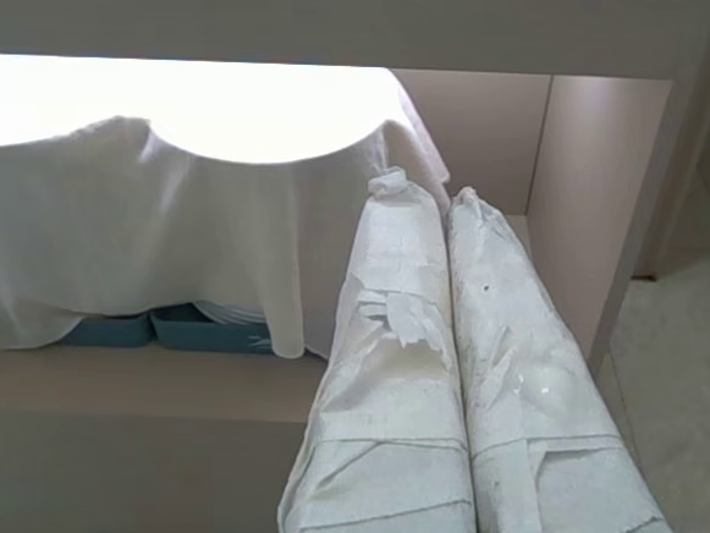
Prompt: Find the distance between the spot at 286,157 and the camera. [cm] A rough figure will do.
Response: I'd estimate 71 centimetres.

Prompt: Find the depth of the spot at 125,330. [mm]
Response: Roughly 869 millimetres from the viewpoint.

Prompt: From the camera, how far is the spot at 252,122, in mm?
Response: 744 millimetres, roughly.

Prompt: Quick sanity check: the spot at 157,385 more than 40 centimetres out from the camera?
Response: Yes

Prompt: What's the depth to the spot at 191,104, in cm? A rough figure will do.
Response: Around 76 centimetres.

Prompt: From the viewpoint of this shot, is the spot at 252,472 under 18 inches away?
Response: No

